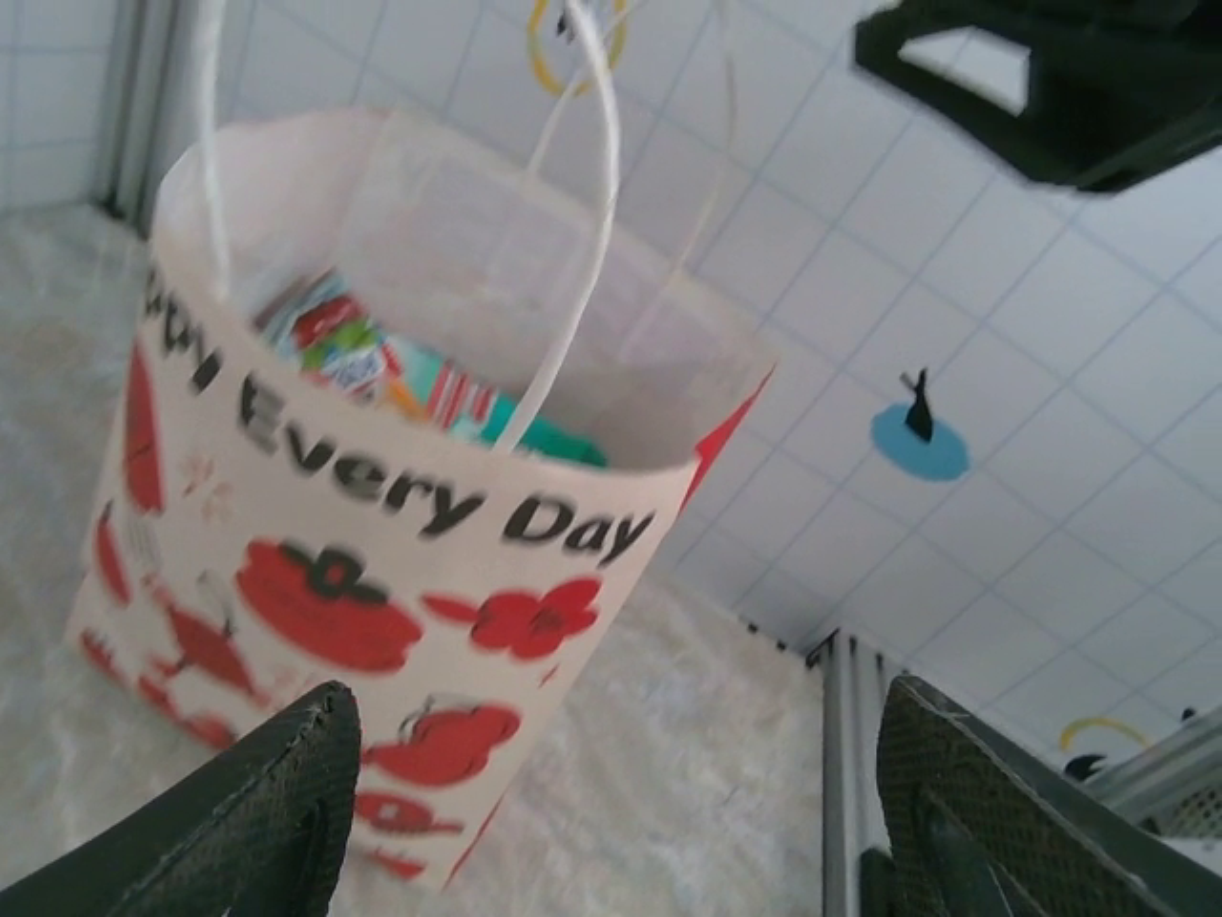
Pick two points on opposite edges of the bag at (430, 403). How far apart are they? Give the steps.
Real size ≈ 15.3 cm
Endpoints: (152, 228), (656, 546)
Apparent size = √((656 − 152)² + (546 − 228)²) = 596 px
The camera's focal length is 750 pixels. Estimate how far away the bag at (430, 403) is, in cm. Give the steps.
Depth = focal length × real size ÷ apparent size = 750 × 15.3 ÷ 596 = 19.3 cm
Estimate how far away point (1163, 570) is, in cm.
58.3
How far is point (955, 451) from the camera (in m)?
0.58
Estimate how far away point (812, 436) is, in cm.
60.1
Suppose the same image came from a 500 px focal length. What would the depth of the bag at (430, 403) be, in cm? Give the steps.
Depth = focal length × real size ÷ apparent size = 500 × 15.3 ÷ 596 = 12.8 cm
